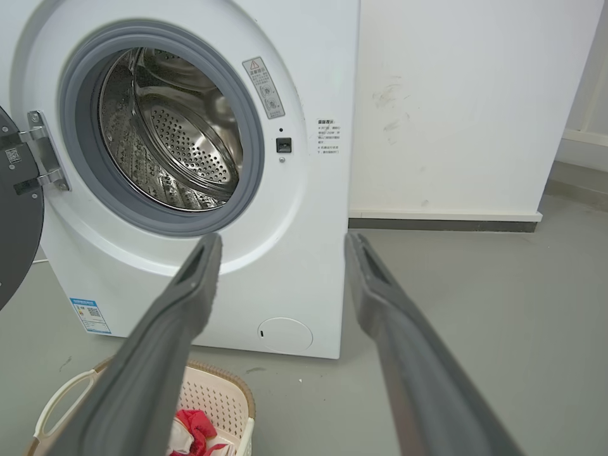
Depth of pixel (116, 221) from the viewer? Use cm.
56.3 cm

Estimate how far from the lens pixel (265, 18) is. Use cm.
37.1 cm

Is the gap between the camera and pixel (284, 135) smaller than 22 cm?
no

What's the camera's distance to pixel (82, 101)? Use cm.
47.3 cm

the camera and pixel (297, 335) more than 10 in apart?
yes

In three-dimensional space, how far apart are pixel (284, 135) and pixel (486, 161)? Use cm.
83.2 cm

